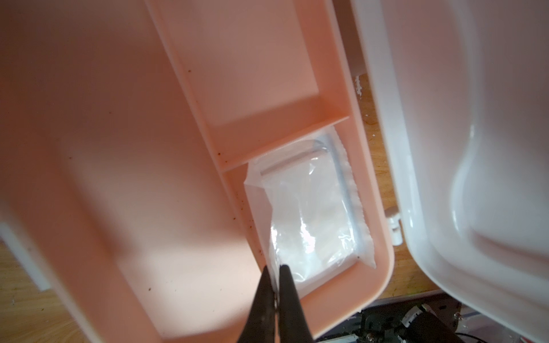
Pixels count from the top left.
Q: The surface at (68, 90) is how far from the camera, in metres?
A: Approximately 0.090 metres
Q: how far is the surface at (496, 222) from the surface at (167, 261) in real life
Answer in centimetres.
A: Approximately 17.4 centimetres
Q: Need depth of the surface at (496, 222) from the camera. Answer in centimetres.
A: Approximately 9.0 centimetres
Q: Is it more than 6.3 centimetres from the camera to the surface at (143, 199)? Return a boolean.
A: True
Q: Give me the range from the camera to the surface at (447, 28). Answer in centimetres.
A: Approximately 7.9 centimetres
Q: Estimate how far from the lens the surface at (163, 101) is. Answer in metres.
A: Approximately 0.098 metres
